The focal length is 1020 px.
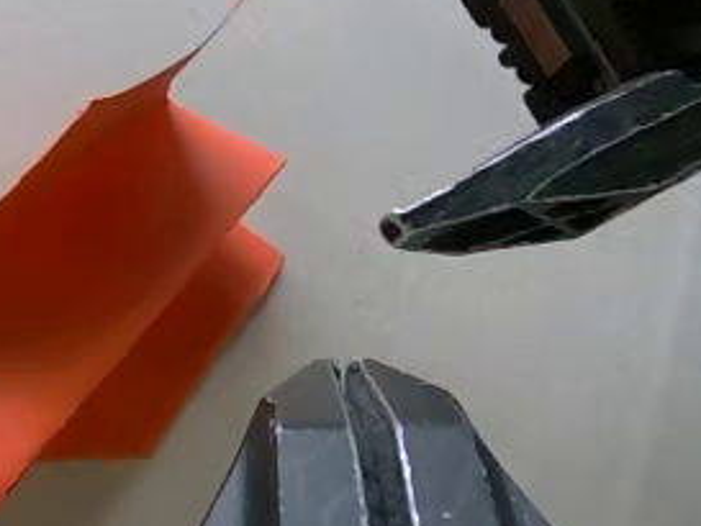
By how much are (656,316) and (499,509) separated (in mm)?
281

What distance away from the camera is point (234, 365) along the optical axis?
0.773 ft

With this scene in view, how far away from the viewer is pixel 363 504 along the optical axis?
70mm

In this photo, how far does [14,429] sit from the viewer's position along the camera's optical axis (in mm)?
167

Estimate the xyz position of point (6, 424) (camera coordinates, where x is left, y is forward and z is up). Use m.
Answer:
(0.059, 0.167, -0.027)

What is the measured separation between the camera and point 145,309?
0.202m

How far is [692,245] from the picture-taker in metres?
0.381

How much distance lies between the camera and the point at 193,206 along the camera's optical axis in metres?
0.226

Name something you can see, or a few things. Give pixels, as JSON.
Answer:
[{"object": "paper airplane", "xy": [50, 360]}]

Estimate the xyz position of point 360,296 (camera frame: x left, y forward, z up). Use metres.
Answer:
(-0.002, 0.275, -0.009)

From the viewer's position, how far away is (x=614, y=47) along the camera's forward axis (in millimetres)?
188

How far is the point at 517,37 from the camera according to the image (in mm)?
202
